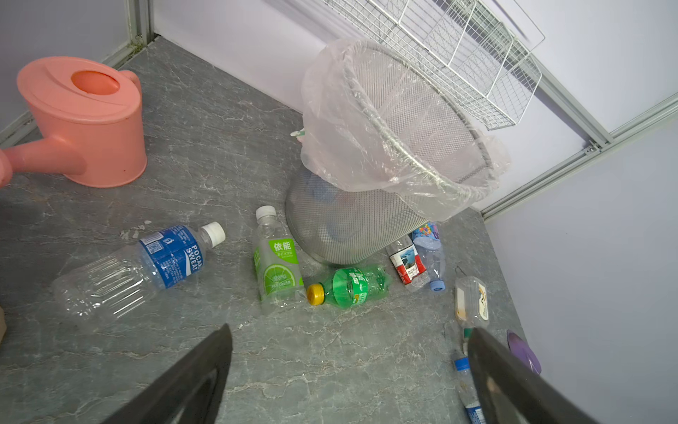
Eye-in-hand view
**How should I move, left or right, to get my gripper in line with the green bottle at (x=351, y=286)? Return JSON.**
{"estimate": "right"}

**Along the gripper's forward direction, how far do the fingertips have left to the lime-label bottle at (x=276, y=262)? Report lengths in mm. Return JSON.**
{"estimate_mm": 214}

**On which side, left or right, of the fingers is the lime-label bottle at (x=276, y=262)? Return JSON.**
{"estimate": "left"}

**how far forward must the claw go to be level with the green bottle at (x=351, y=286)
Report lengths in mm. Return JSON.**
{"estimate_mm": 233}

